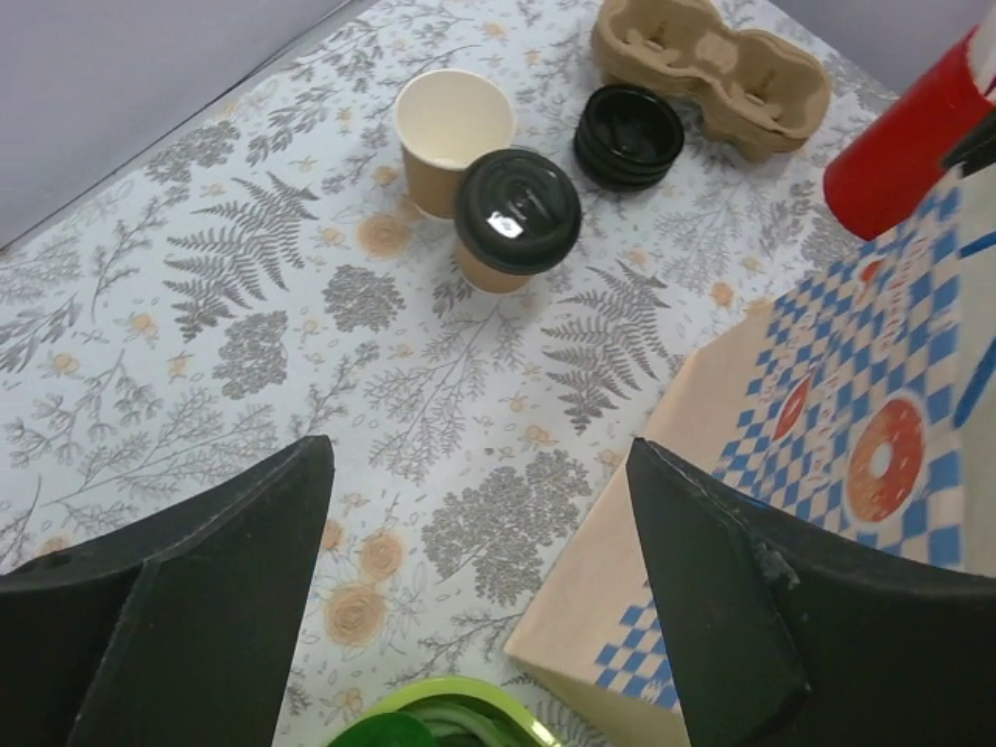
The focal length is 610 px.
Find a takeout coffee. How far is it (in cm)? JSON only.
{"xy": [517, 201], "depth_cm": 40.1}
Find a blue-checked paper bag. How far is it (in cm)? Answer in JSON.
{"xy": [825, 405], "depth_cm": 26.3}
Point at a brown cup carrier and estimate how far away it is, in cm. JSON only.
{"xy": [758, 89], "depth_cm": 56.8}
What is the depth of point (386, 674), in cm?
39.6
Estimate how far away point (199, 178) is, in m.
0.491
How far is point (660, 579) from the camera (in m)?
0.124
